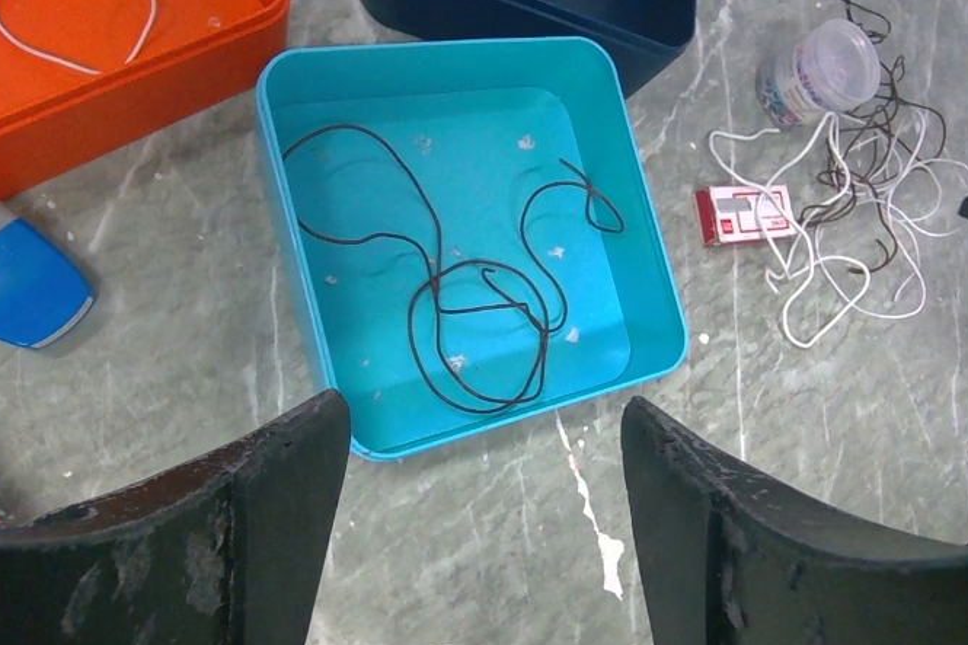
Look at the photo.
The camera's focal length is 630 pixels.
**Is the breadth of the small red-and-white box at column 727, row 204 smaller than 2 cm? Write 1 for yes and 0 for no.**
0

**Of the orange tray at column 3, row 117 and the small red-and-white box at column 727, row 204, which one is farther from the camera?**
the small red-and-white box

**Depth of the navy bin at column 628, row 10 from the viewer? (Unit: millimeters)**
approx. 414 mm

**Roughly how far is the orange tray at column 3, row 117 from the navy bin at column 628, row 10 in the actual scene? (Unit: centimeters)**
approx. 35 cm

